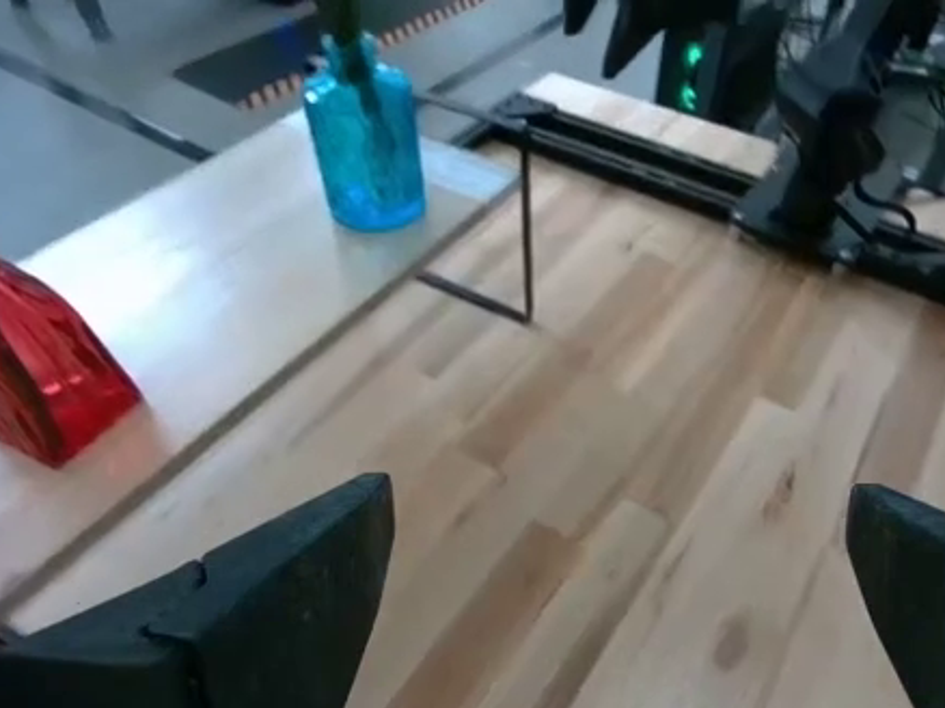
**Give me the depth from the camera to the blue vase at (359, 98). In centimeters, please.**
Estimated at 39.9 cm.

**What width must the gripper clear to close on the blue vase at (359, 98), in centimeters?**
Around 6.0 cm, I'd say.

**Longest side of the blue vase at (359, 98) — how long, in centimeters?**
I make the blue vase at (359, 98) about 10.2 cm.

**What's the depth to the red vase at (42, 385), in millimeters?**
The red vase at (42, 385) sits about 304 mm away.

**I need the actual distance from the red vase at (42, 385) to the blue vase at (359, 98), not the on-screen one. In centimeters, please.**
~22.1 cm

